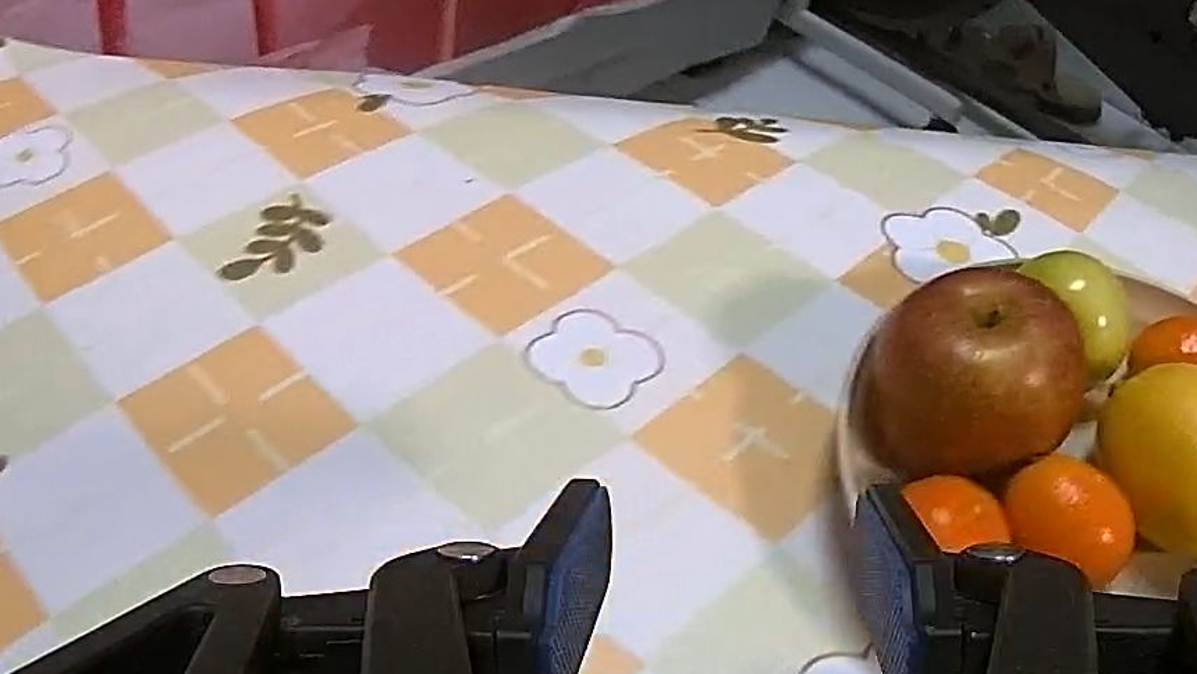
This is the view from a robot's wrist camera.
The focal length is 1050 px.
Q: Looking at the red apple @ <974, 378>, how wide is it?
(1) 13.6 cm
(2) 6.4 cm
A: 2
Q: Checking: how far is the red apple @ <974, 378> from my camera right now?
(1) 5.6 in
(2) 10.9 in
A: 2
